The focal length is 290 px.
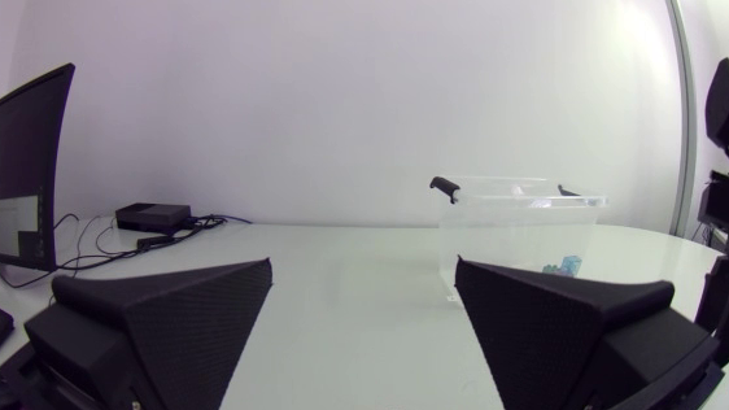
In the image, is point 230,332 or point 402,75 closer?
point 230,332

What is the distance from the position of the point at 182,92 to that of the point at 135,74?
0.238m

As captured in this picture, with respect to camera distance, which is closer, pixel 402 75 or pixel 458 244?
pixel 458 244

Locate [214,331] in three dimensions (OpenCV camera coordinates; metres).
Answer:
(-0.040, 0.034, 0.066)

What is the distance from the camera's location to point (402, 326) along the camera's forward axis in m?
0.380

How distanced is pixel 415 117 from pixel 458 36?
26.5 centimetres

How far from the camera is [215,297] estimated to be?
0.068 metres

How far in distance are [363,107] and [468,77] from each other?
30.2 centimetres

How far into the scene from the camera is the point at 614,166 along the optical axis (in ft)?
2.526

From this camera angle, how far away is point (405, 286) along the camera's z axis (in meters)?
0.492

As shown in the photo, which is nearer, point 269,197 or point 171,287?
point 171,287

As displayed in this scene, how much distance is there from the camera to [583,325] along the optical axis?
0.043 meters

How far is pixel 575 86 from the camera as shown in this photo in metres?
0.704

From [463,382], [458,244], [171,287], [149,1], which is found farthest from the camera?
[149,1]

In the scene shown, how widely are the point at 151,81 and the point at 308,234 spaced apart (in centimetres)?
71.3

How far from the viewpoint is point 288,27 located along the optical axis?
67.5cm

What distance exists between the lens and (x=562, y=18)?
644 mm

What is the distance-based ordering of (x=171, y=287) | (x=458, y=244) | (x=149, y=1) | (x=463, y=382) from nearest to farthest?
1. (x=171, y=287)
2. (x=463, y=382)
3. (x=458, y=244)
4. (x=149, y=1)

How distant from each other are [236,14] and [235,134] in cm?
35.8

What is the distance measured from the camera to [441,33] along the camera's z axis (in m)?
0.678

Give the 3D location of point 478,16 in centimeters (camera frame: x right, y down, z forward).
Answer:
(32.3, -52.7, 66.0)

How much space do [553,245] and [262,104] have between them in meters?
0.748

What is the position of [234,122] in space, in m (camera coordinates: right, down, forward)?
(-0.365, -0.227, 0.743)
